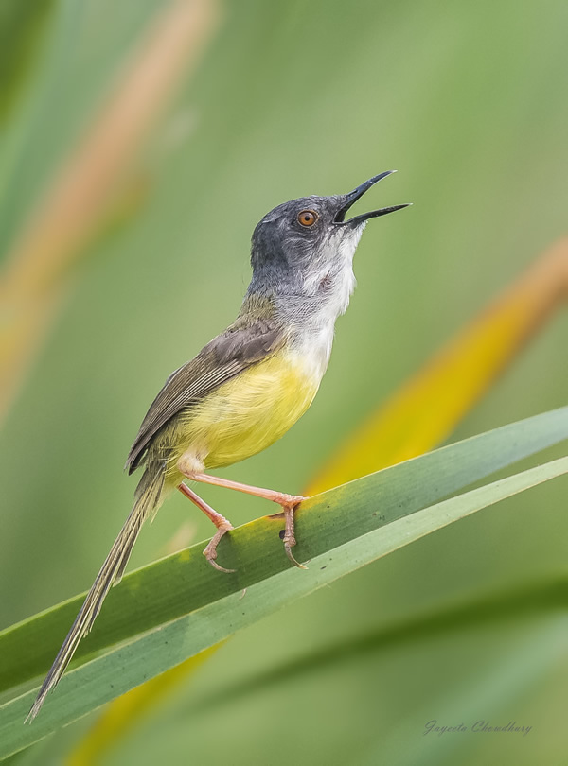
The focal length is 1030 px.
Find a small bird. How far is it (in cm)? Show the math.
Pixel: (242, 382)
Edge pixels: (30, 719), (390, 170)
Size in pixels = sqrt((390 - 30)**2 + (719 - 170)**2) = 657 px
Real size ~ 12.5 cm
Depth = focal length * real size / size in pixels = 1030 * 12.5 / 657 = 19.6 cm
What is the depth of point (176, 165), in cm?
24.8
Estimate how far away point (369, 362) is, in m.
0.23
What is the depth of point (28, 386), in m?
0.23
